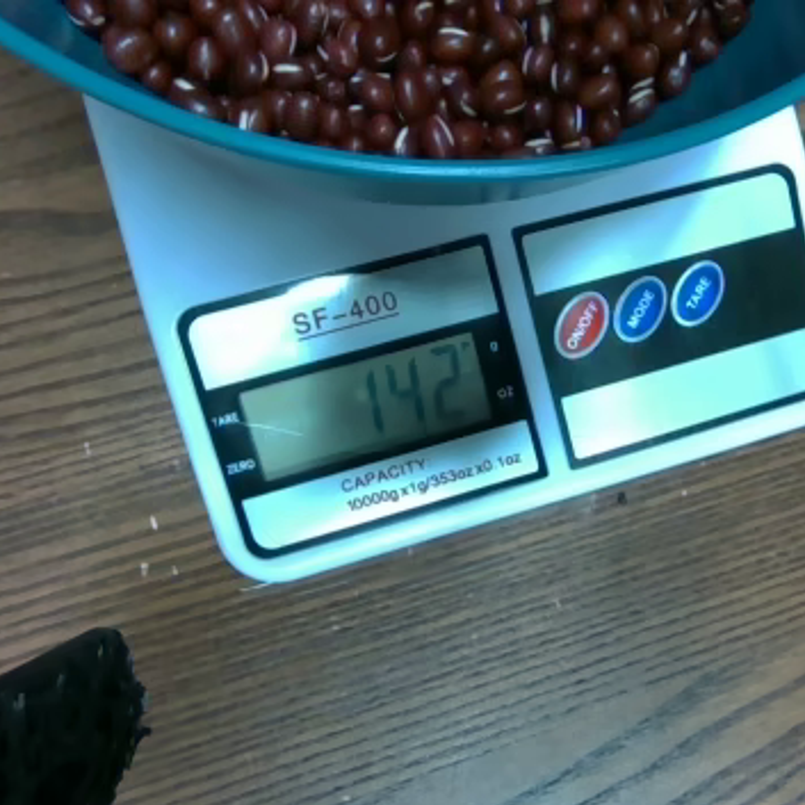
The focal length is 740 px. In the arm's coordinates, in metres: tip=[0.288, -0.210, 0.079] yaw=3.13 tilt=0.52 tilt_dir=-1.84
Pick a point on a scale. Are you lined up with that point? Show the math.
Scale: at (441, 363)
Going straight down, the gripper lands at: (448, 565)
Offset right in the picture ≈ -0.003 m
Offset up in the picture ≈ 0.048 m
Picture right, in the arm's axes = (cos(yaw), sin(yaw)) = (cos(3.13), sin(3.13)) = (-1.000, 0.012)
Picture up, in the arm's axes = (-sin(yaw), cos(yaw)) = (-0.012, -1.000)
Move = offset right × picture right + offset up × picture up = -0.003 × (-1.000, 0.012) + 0.048 × (-0.012, -1.000) = (0.002, -0.048) m
Goal = tip + move = (0.288, -0.210) + (0.002, -0.048) = (0.290, -0.258) m
Length of the move = √(0.002² + (-0.048)²) = 0.048 m
Lined up (within 0.02 m)? 0.048 ≥ 0.02, so no
